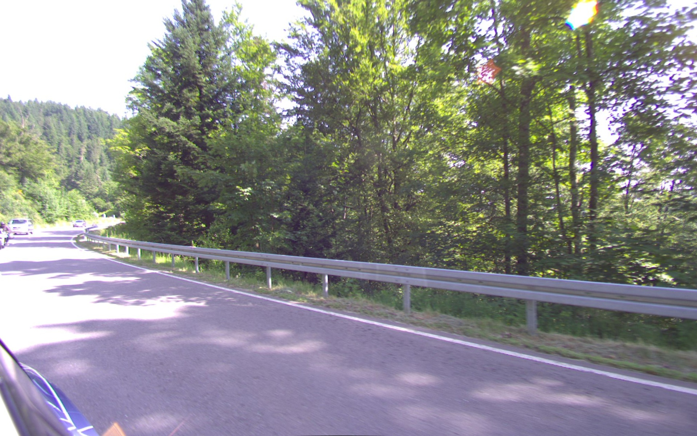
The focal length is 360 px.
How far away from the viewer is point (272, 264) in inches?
339

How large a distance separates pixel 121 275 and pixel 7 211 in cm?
7044

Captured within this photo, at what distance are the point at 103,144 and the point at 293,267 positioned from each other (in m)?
31.3

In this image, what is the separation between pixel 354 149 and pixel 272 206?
7.99 m

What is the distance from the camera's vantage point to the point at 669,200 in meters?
6.48

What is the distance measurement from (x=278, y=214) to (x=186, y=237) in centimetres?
1227

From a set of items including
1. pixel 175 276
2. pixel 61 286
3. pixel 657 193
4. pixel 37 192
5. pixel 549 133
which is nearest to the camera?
pixel 657 193

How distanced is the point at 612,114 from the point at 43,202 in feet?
308

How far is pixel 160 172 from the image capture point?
22978 millimetres

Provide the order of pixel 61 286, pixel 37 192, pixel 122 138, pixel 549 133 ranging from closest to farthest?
pixel 61 286 → pixel 549 133 → pixel 122 138 → pixel 37 192

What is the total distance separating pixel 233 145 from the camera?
512 inches

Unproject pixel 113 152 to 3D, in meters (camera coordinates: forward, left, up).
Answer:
(30.95, 19.60, 5.31)

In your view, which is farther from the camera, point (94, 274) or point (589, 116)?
point (94, 274)

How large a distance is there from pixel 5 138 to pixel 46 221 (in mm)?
20324

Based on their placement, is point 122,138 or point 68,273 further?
point 122,138

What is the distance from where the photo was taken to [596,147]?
28.5 feet

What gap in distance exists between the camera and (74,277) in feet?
35.0

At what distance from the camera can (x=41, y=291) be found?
8241 millimetres

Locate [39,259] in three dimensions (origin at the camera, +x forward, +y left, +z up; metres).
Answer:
(16.25, 13.61, -1.87)

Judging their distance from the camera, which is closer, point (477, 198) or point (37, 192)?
point (477, 198)

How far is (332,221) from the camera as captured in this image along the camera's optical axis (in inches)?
576

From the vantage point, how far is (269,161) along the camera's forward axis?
1325cm

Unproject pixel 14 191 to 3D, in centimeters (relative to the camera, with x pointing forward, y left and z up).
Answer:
(7290, 6617, 491)
